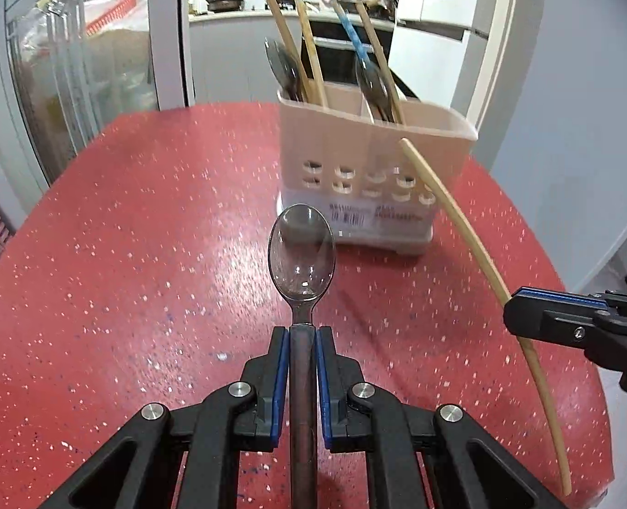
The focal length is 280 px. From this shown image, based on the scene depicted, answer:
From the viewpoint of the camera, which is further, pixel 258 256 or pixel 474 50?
pixel 474 50

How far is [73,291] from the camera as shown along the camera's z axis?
0.205 m

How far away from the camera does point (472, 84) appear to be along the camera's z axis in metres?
0.514

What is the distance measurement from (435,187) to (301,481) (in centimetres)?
14.7

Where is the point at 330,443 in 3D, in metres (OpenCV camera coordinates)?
(0.005, 0.052, 0.066)

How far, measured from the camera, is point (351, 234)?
0.258 metres

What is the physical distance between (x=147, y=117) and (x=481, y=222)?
2.183 ft

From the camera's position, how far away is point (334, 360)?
9.6 cm

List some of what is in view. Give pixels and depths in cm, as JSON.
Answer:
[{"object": "table", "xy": [116, 247], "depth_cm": 24.7}, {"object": "holder", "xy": [369, 165], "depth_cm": 20.3}, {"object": "spoon", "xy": [302, 265], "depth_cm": 13.2}]

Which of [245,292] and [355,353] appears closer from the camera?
[355,353]

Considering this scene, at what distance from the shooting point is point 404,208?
0.767ft

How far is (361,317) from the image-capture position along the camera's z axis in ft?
0.733

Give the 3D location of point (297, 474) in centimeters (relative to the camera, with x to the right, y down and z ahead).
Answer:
(-0.5, 7.3, 7.4)

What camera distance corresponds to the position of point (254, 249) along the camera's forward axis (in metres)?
0.261

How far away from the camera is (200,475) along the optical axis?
1.78 inches

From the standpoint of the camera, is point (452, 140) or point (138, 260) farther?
point (138, 260)

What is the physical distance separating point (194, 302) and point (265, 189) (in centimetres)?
16.4

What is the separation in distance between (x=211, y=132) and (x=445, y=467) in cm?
50.6
